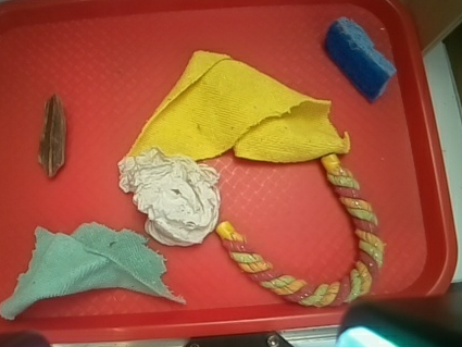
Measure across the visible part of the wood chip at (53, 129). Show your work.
Actual size ≈ 6.9 cm
Edge pixels: (51, 176), (55, 95)
Apparent size = sqrt((55 - 51)^2 + (176 - 95)^2) = 81 px
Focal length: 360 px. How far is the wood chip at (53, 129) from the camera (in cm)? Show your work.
Distance from the camera = focal length * actual size / apparent size = 360 * 6.9 / 81 = 30.7 cm
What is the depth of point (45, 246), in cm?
27.7
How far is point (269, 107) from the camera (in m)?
0.280
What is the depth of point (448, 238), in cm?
28.2
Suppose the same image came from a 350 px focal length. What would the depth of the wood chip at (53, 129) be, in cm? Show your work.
Distance from the camera = focal length * actual size / apparent size = 350 * 6.9 / 81 = 29.8 cm
